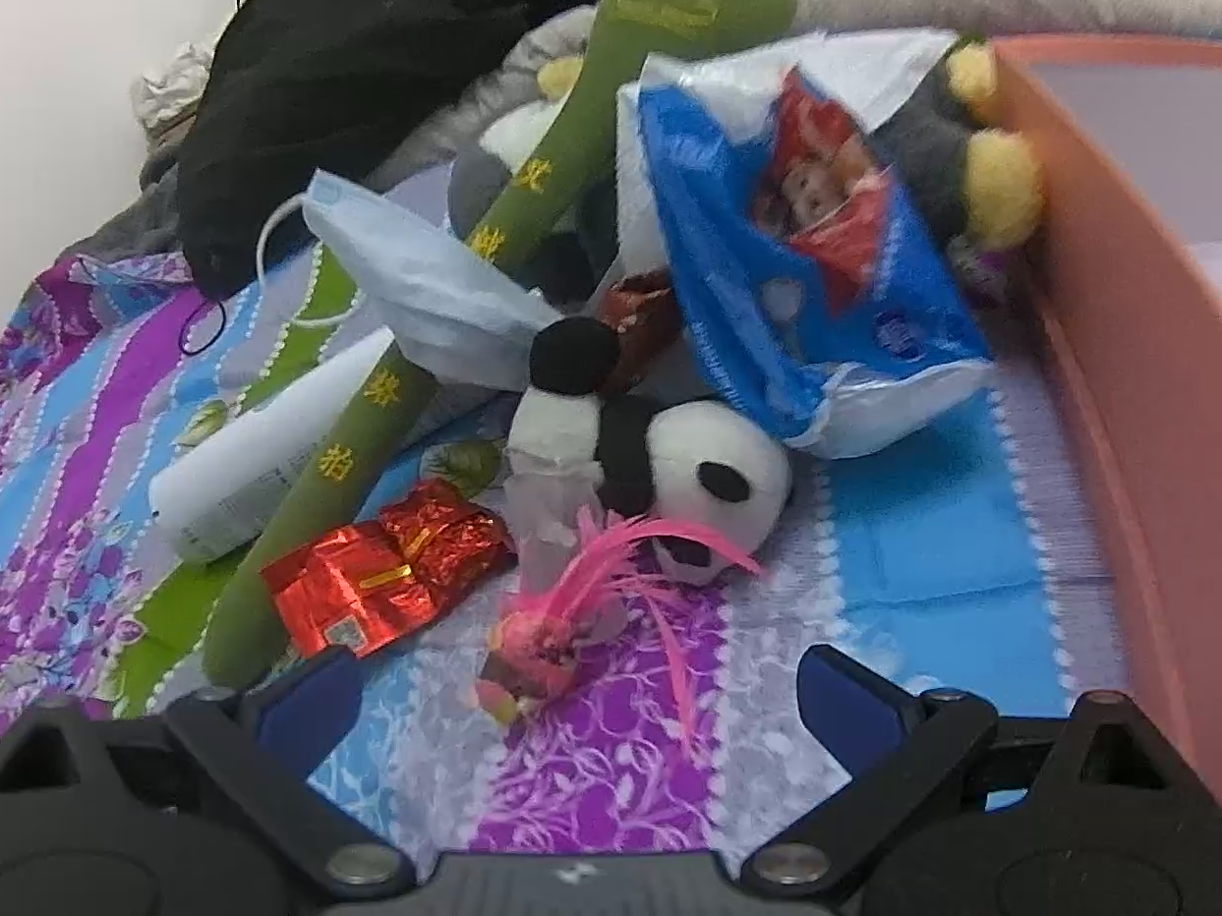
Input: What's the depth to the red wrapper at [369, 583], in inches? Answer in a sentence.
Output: Seen from the camera, the red wrapper at [369, 583] lies at a depth of 11.3 in.
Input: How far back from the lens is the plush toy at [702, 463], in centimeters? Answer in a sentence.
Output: The distance between the lens and the plush toy at [702, 463] is 23.0 cm.
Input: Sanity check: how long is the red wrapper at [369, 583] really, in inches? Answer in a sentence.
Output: Judging from the image, the red wrapper at [369, 583] is about 3.9 in long.
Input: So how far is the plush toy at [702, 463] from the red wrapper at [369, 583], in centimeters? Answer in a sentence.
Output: The distance from the plush toy at [702, 463] to the red wrapper at [369, 583] is 14.5 cm.
